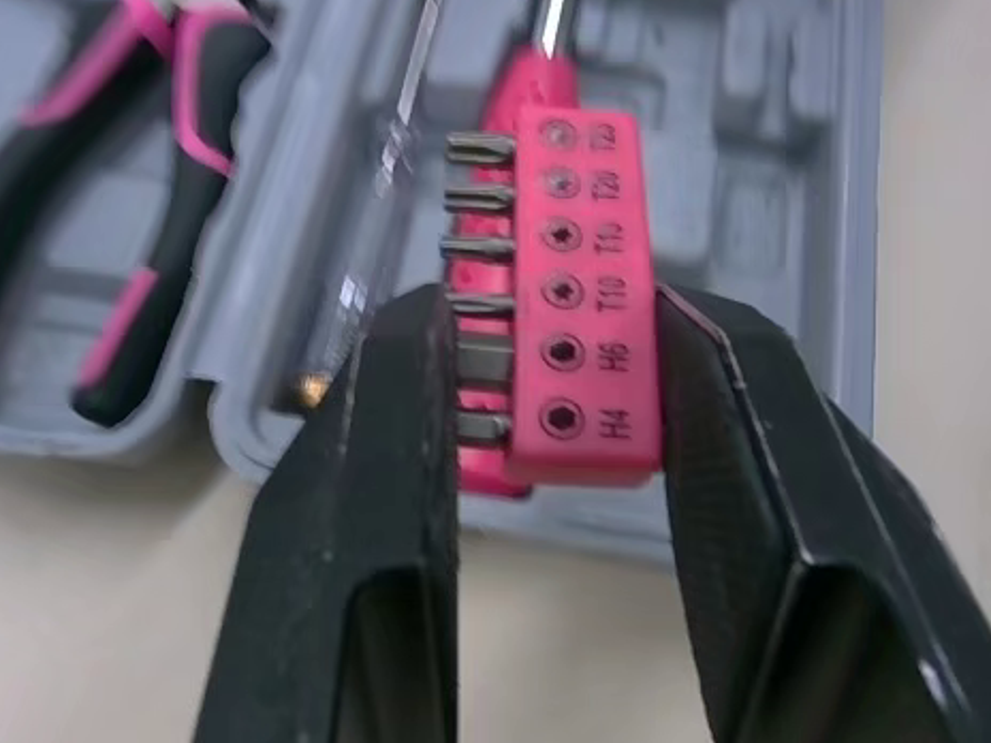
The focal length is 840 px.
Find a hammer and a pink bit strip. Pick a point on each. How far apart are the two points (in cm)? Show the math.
Hammer: pixel (539, 75), depth ≈ 18.2 cm
Pink bit strip: pixel (97, 364), depth ≈ 16.1 cm
Offset in the image plane ≈ 10.7 cm
Depth offset = 18.2 − 16.1 = 2.1 cm
Straight-line distance = √(offset in the image plane² + depth offset²) = √(10.7² + 2.1²) = 10.9 cm
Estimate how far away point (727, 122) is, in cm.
19.4
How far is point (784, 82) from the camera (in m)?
0.195
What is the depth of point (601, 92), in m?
0.205
